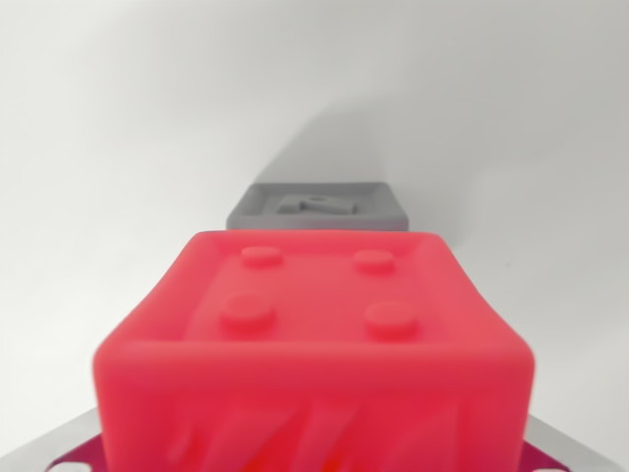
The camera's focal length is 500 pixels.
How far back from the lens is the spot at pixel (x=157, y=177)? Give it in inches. Around 7.7 inches
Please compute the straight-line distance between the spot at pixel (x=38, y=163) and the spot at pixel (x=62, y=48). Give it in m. Around 0.045 metres
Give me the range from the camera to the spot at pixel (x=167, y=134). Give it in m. Around 0.191 metres
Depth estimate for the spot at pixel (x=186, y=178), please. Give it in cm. Around 19.6 centimetres
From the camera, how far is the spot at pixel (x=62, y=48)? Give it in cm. Around 18.2 centimetres
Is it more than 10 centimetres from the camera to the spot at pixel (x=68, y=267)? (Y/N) Y
